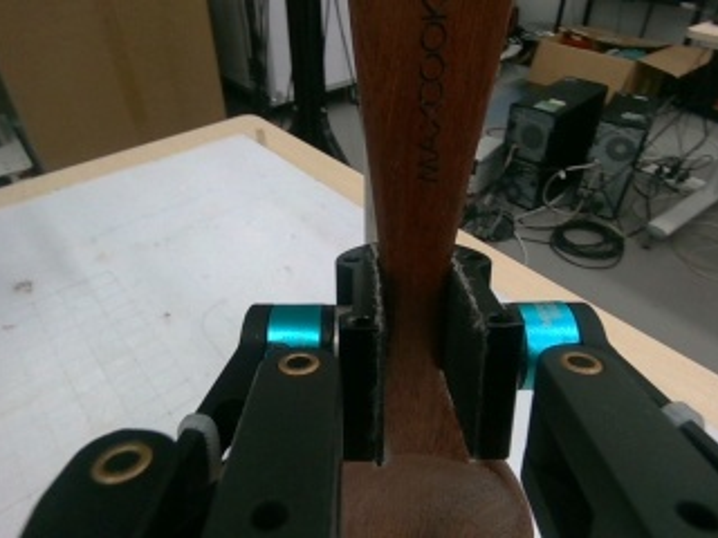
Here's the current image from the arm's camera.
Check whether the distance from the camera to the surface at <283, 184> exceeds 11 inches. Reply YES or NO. YES
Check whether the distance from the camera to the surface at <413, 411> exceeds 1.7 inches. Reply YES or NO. YES
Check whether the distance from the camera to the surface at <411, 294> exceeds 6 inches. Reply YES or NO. NO
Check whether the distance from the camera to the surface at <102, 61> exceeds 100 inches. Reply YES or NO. NO
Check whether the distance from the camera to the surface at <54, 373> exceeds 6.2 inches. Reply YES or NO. YES
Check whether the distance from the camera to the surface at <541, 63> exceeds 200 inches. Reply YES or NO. NO
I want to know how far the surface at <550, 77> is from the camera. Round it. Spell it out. Ninety-nine inches
